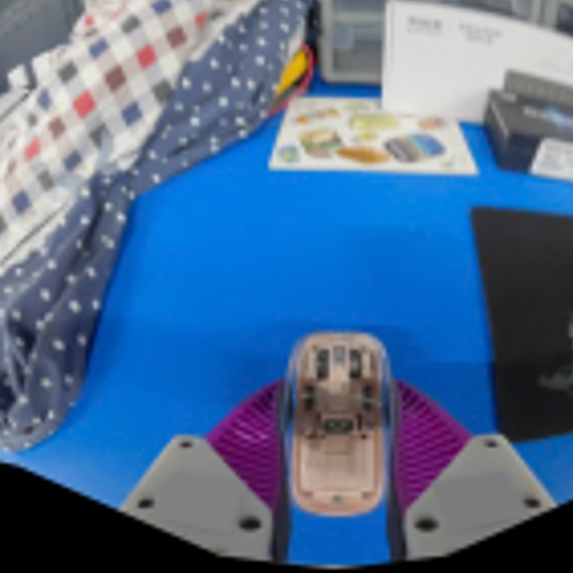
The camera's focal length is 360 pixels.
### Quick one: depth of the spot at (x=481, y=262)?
250mm

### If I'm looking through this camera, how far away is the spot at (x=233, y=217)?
314mm

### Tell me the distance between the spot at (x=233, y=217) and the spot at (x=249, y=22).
219mm

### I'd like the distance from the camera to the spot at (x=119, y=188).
317mm

